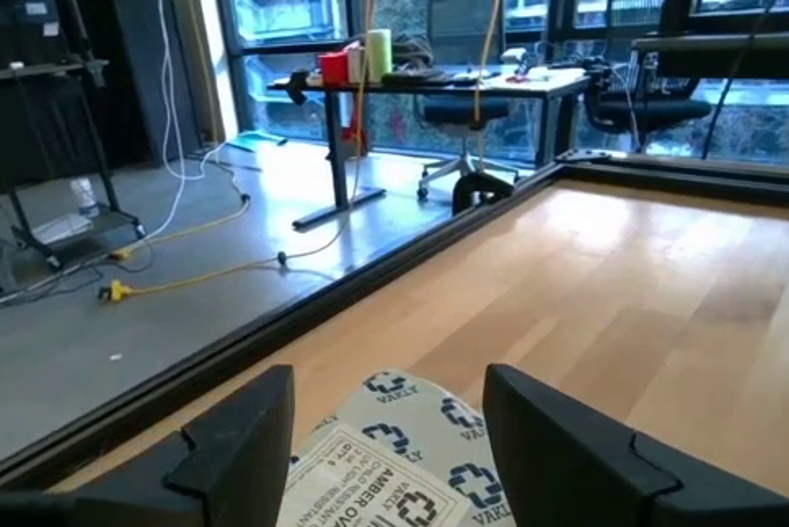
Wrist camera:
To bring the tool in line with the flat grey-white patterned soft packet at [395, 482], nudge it right.
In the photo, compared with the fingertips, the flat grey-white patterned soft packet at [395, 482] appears lower.
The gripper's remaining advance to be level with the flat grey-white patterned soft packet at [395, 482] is 10.8 cm.
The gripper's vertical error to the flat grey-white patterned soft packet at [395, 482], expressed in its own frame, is 11.1 cm down.
